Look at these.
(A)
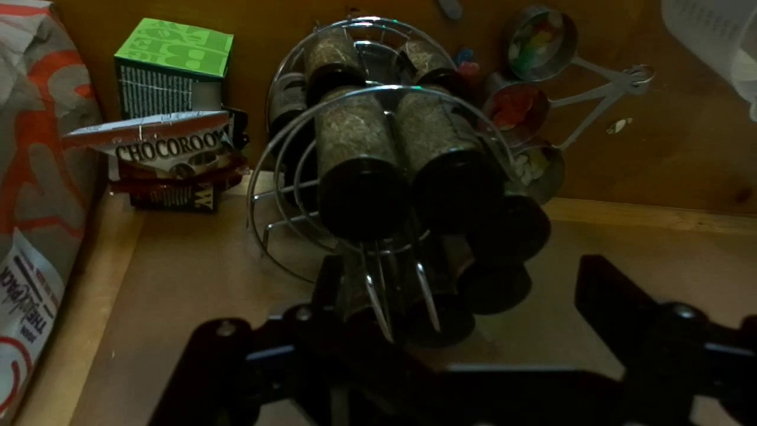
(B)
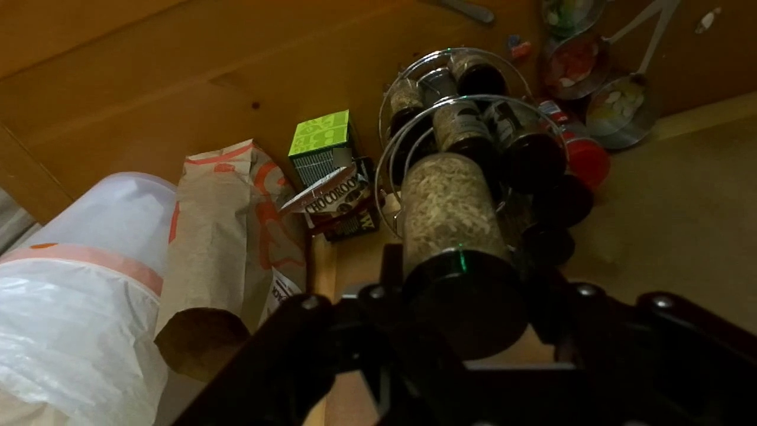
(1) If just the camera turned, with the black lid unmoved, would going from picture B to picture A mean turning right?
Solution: yes
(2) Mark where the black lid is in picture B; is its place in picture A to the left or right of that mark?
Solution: left
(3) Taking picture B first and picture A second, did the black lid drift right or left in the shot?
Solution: left
